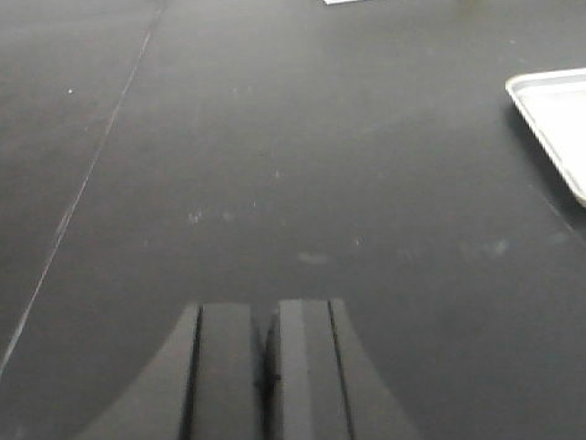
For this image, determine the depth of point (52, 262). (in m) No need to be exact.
About 0.34 metres
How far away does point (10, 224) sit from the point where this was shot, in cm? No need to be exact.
About 38 centimetres
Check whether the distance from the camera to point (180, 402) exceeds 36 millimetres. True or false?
True
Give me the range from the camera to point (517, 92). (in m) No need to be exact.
About 0.42 metres
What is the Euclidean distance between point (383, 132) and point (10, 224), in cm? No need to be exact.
About 25 centimetres
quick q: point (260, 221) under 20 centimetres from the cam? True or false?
False
